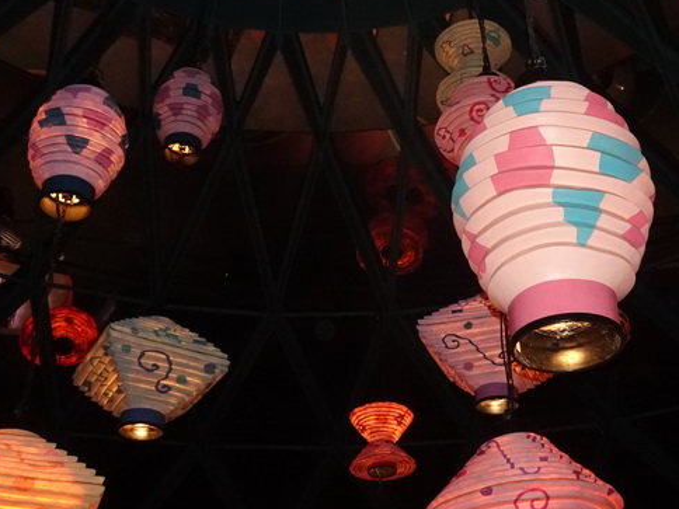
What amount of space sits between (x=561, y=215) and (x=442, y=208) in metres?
9.09

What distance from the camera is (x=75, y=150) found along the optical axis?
24.4ft

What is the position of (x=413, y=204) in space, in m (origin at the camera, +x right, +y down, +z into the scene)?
(0.98, -0.67, 13.00)

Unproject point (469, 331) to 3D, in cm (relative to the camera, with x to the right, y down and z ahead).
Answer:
(90, 53, 676)

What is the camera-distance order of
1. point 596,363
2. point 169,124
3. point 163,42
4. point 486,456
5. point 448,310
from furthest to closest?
point 163,42, point 169,124, point 448,310, point 486,456, point 596,363

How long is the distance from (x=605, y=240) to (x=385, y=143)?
9773 mm

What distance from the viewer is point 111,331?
8.05 m

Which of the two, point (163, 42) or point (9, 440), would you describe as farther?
point (163, 42)

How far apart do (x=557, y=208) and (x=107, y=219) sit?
1096 cm

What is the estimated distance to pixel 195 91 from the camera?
9.32 m

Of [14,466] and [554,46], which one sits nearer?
[14,466]

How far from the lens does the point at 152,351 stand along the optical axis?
8.04m

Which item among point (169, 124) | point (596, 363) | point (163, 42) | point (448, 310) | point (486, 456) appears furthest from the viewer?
point (163, 42)

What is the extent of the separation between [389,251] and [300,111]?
2.09 meters

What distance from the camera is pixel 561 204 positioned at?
3.18 metres

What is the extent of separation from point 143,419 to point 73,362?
18.1ft

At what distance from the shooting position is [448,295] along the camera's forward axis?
1318 centimetres

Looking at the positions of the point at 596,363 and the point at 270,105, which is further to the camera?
the point at 270,105

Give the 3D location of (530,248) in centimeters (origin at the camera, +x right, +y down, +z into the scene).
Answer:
(63, -2, 318)

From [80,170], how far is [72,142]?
214mm

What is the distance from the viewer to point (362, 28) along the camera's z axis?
10333 mm

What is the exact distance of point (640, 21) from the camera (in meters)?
9.56

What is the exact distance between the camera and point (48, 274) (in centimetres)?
809
